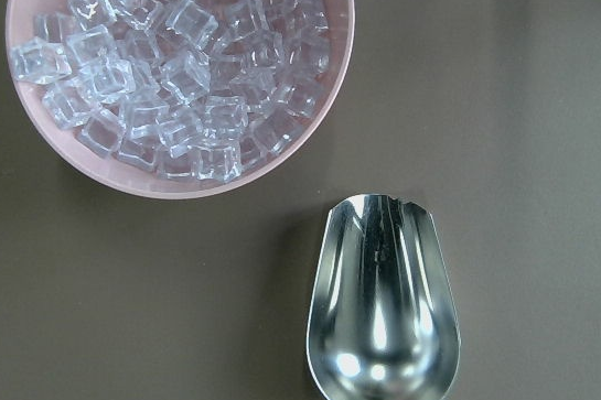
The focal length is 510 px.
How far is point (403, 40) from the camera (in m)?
0.372
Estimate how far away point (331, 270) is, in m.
0.345
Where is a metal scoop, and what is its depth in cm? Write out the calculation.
Pixel: (384, 341)
Opposite edges: (309, 318), (455, 318)
Size in the image = 455 − 309 = 146 px
Real size ≈ 9.5 cm
Depth = focal length × real size ÷ size in the image = 510 × 9.5 ÷ 146 = 33.2 cm
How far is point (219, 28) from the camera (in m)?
0.335
